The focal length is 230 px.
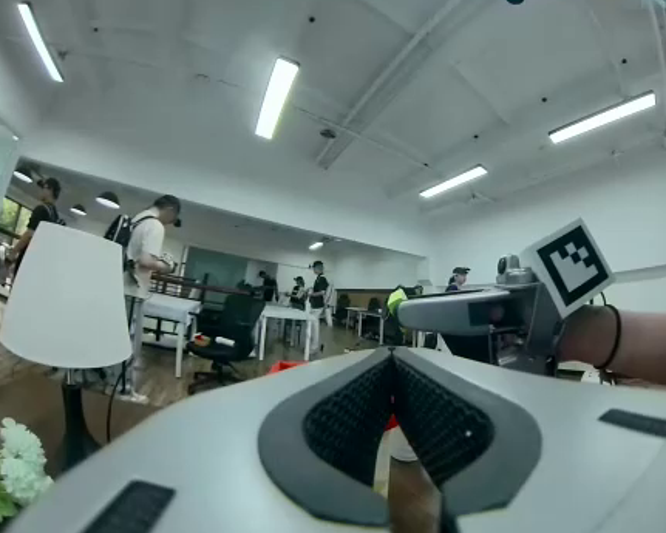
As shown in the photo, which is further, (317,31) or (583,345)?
(317,31)

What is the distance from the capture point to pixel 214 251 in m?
5.059

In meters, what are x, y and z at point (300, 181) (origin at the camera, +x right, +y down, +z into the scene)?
(-0.597, -1.454, 3.922)

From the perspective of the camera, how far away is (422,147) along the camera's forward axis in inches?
124.41

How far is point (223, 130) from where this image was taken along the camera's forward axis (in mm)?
3418

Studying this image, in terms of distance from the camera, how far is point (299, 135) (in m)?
3.421

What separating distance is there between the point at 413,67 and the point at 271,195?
2.825 metres

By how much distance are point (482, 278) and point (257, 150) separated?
460.2cm

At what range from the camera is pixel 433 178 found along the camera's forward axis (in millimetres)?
3612

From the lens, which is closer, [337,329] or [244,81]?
[244,81]

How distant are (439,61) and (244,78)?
8.040ft

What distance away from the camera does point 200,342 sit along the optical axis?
7.113 feet

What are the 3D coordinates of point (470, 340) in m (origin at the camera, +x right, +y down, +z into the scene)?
(0.115, 0.068, 0.176)

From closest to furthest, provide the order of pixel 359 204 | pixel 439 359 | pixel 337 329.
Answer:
1. pixel 439 359
2. pixel 359 204
3. pixel 337 329

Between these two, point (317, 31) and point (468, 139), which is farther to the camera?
point (468, 139)

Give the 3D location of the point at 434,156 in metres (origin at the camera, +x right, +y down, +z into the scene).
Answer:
(1.635, -1.805, 3.298)

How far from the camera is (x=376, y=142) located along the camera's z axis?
2.722 m

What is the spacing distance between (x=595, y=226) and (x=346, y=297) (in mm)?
5477

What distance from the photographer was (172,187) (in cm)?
324.2

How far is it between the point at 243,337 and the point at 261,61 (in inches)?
124.61

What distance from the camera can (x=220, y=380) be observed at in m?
2.239

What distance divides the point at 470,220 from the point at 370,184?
2.185m

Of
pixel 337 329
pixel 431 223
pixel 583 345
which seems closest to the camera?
pixel 583 345
